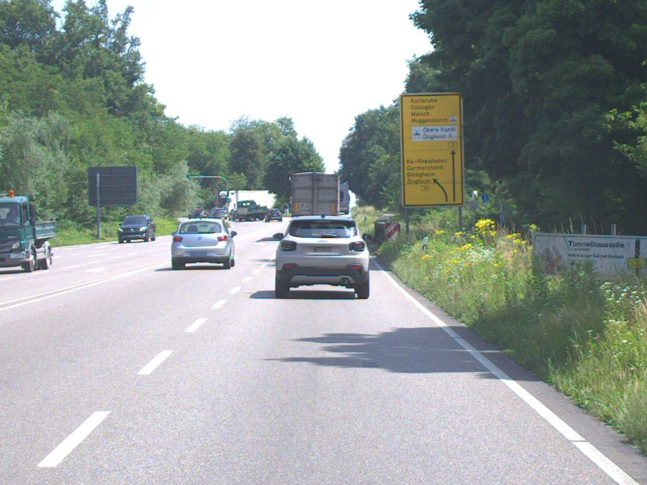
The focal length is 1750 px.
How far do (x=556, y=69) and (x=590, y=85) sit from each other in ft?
4.55

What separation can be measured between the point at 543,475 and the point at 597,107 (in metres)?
41.0

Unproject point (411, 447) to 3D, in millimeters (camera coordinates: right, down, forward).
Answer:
(580, 1338, 11521)

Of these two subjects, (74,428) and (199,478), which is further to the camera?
(74,428)

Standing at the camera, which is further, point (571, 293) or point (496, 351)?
point (571, 293)

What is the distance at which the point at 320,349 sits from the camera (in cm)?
1960

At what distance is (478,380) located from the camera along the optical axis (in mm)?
16164

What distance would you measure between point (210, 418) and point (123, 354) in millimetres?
5628

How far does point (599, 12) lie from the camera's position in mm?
50292

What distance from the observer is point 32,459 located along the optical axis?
1085 cm

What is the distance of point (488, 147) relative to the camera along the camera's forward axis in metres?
58.9

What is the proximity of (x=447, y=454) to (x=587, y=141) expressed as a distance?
3983 cm

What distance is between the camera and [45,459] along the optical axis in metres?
10.9

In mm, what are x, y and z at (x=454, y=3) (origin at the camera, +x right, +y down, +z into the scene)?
(4217, -7667, 56339)

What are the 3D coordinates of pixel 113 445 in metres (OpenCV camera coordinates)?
(-1.37, 1.31, 11.42)

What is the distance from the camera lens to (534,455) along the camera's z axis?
1114cm

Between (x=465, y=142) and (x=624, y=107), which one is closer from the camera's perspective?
(x=624, y=107)

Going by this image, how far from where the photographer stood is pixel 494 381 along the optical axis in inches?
630

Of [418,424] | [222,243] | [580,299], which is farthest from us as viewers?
[222,243]

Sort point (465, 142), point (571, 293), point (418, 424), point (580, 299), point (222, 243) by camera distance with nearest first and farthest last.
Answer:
point (418, 424) → point (580, 299) → point (571, 293) → point (222, 243) → point (465, 142)

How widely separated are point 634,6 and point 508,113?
21.1 ft

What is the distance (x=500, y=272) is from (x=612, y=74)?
24344mm

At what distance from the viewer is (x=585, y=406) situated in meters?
14.0
